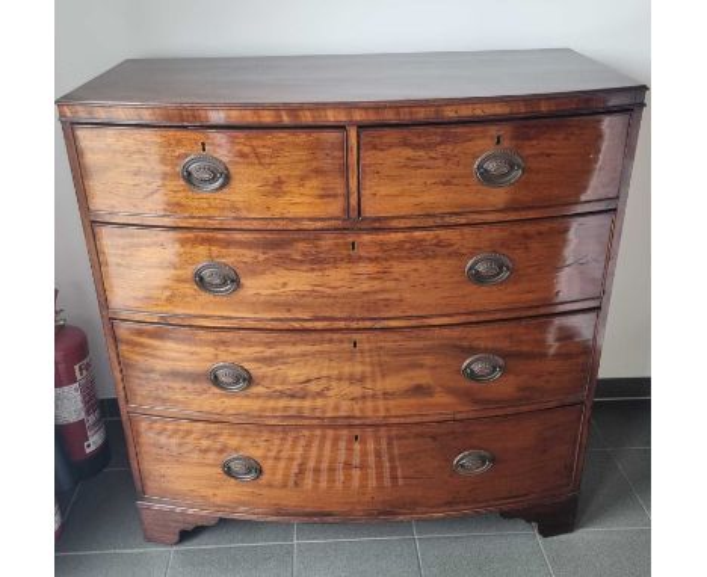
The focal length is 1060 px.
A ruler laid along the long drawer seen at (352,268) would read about three feet.
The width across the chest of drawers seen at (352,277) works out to three feet.
